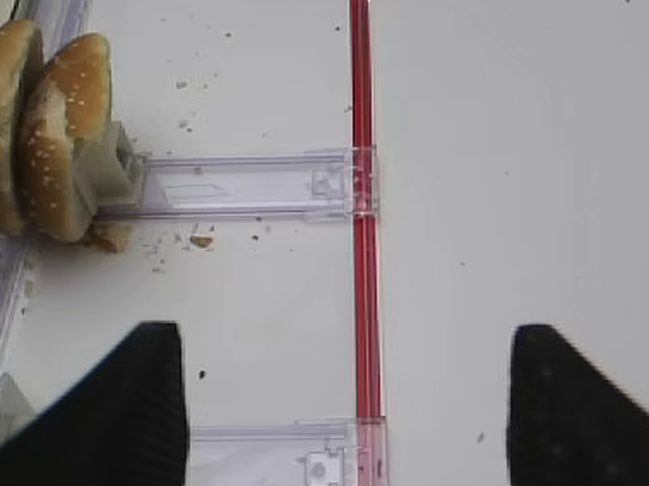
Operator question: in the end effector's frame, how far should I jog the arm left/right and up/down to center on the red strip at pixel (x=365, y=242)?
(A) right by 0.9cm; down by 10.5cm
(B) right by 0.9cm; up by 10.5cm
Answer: A
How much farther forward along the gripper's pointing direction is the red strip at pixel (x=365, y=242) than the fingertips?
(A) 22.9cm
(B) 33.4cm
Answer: A
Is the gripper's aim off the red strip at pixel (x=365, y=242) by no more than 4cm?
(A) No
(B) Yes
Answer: A
